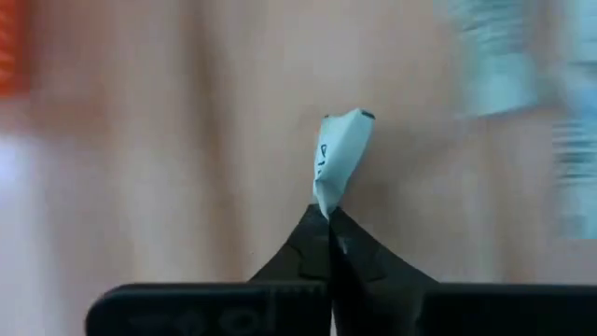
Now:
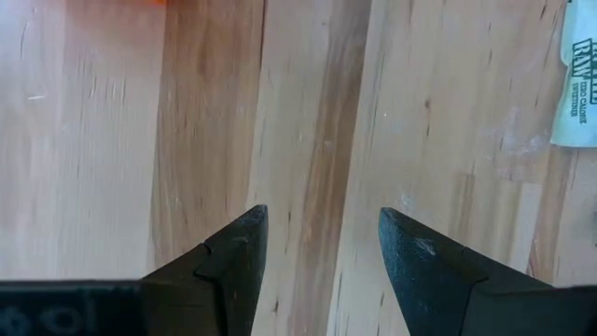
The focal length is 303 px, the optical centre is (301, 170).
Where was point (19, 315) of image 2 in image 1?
on the gripper
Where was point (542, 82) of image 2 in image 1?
[451, 57]
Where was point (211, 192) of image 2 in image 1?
[129, 274]
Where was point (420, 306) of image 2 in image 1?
on the gripper
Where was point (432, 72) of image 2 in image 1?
[322, 83]
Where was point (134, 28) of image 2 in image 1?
[21, 129]
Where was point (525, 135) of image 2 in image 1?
[452, 121]
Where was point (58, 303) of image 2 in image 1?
on the gripper
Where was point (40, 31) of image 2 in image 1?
out of view
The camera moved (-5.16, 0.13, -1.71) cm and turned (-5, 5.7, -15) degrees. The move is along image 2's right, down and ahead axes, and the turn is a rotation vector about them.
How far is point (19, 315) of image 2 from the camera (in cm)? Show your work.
Same point in image 1: it moves with the camera, so can't triangulate
Estimated depth ≈ 3.6 cm
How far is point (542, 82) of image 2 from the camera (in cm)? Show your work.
Same point in image 1: (451, 57)
Lens distortion: small
Without the rotation = (451, 57) rotated by (5, -5.7, 15) degrees = (446, 71)
Parallax in x = 446 − 542 = -96 px
Pixels from centre = 446 − 301 = 145 px
Depth = (focal length × move right − pixels from centre × move ahead) / parallax = (303 × (-5.16) − 145 × (-1.71)) / (-96) = (-1563.48 − (-247.95)) / (-96) = -1315.53 / (-96) = 13.7 cm
